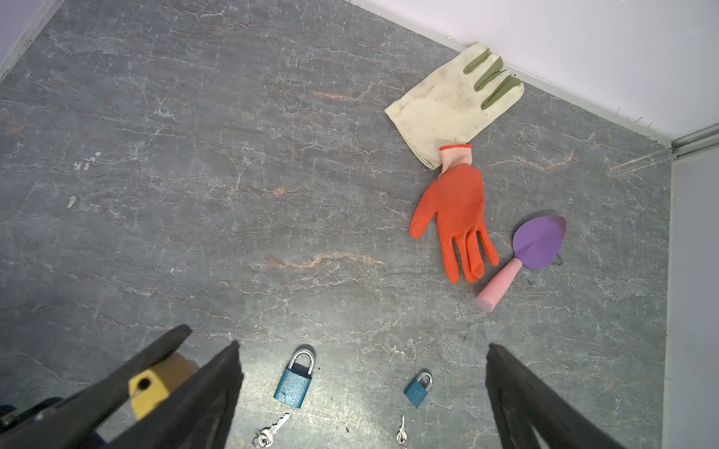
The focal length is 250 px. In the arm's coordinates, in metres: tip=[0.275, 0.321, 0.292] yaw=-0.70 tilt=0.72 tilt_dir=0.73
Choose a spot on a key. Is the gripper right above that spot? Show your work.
Key: pixel (400, 434)
Where the gripper would land: (337, 302)
Error right in the image: about 0.088 m
Error up in the image: about -0.162 m
Image right, in the arm's axes = (cos(yaw), sin(yaw)) = (cos(-0.70), sin(-0.70)) = (0.765, -0.644)
Image up, in the arm's axes = (-sin(yaw), cos(yaw)) = (0.644, 0.765)
Move = error right * image right + error up * image up = 0.088 * (0.765, -0.644) + (-0.162) * (0.644, 0.765) = (-0.037, -0.181) m
New position = tip + move = (0.275, 0.321) + (-0.037, -0.181) = (0.238, 0.140) m
Length of the move = sqrt((-0.037)^2 + (-0.181)^2) = 0.185 m
Lined up (within 0.02 m)? 0.185 >= 0.02, so no
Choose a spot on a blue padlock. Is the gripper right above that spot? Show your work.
Blue padlock: pixel (290, 391)
Where the gripper would land: (337, 302)
Error right in the image: about -0.058 m
Error up in the image: about -0.100 m
Image right, in the arm's axes = (cos(yaw), sin(yaw)) = (cos(-0.70), sin(-0.70)) = (0.765, -0.644)
Image up, in the arm's axes = (-sin(yaw), cos(yaw)) = (0.644, 0.765)
Move = error right * image right + error up * image up = -0.058 * (0.765, -0.644) + (-0.100) * (0.644, 0.765) = (-0.109, -0.039) m
New position = tip + move = (0.275, 0.321) + (-0.109, -0.039) = (0.166, 0.282) m
Length of the move = sqrt((-0.109)^2 + (-0.039)^2) = 0.116 m
Lined up (within 0.02 m)? 0.116 >= 0.02, so no
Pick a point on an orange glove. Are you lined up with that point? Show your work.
Orange glove: pixel (453, 198)
Where the gripper would land: (337, 302)
Error right in the image: about 0.178 m
Error up in the image: about 0.144 m
Image right, in the arm's axes = (cos(yaw), sin(yaw)) = (cos(-0.70), sin(-0.70)) = (0.765, -0.644)
Image up, in the arm's axes = (-sin(yaw), cos(yaw)) = (0.644, 0.765)
Move = error right * image right + error up * image up = 0.178 * (0.765, -0.644) + 0.144 * (0.644, 0.765) = (0.229, -0.004) m
New position = tip + move = (0.275, 0.321) + (0.229, -0.004) = (0.504, 0.317) m
Length of the move = sqrt(0.229^2 + (-0.004)^2) = 0.229 m
Lined up (within 0.02 m)? 0.229 >= 0.02, so no
